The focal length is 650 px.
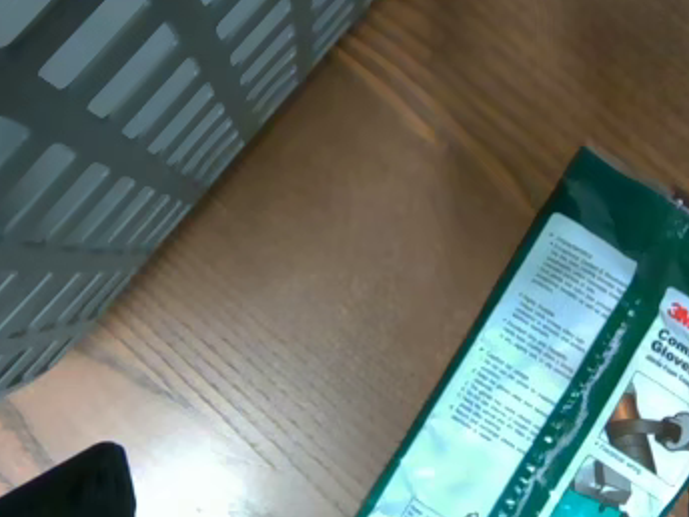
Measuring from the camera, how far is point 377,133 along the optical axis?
1.117 feet

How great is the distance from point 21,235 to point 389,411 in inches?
8.15

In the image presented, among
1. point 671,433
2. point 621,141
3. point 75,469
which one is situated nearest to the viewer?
point 75,469

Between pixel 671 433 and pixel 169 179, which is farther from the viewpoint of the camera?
pixel 671 433

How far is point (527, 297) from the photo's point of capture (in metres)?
0.323

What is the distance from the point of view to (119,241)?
0.242 meters

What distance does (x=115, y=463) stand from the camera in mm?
96

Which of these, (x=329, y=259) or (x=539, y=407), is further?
(x=329, y=259)

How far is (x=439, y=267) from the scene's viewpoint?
1.094 ft

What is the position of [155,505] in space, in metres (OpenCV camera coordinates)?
(-0.092, 0.122, 0.331)

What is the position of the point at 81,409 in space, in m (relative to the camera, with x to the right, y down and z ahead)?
(-0.130, 0.075, 0.336)

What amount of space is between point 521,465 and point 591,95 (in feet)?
0.644

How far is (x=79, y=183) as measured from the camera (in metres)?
0.175

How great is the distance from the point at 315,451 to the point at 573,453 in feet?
0.418

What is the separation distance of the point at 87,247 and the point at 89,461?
14.1 centimetres

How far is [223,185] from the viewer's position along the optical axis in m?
0.342

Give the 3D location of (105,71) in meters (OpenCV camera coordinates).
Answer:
(-0.050, -0.040, 0.143)

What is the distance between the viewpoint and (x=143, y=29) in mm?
143

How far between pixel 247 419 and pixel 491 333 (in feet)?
0.426

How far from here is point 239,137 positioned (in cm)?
27.3

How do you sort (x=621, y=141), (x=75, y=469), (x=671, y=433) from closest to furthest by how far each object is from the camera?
(x=75, y=469) < (x=671, y=433) < (x=621, y=141)

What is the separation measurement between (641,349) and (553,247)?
67 mm

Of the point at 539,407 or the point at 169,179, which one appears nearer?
the point at 169,179
